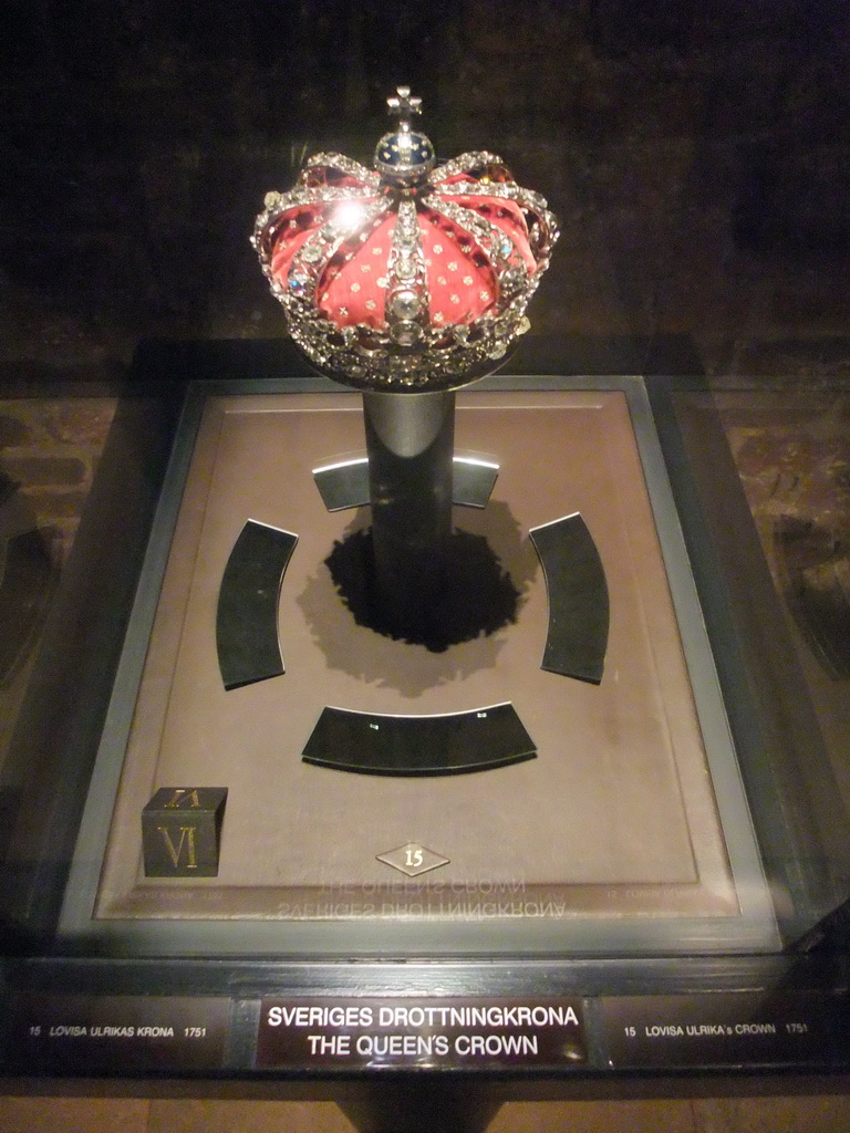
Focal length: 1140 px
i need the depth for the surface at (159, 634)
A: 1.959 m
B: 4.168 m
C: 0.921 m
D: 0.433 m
C
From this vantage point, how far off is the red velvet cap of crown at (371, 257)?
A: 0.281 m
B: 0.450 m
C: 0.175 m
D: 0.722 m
D
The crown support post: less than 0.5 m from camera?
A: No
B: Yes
A
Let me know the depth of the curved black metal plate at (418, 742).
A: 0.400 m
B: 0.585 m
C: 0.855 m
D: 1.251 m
C
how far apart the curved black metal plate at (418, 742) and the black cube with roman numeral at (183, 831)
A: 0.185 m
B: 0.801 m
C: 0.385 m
A
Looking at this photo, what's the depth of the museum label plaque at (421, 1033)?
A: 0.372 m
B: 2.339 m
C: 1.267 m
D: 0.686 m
D
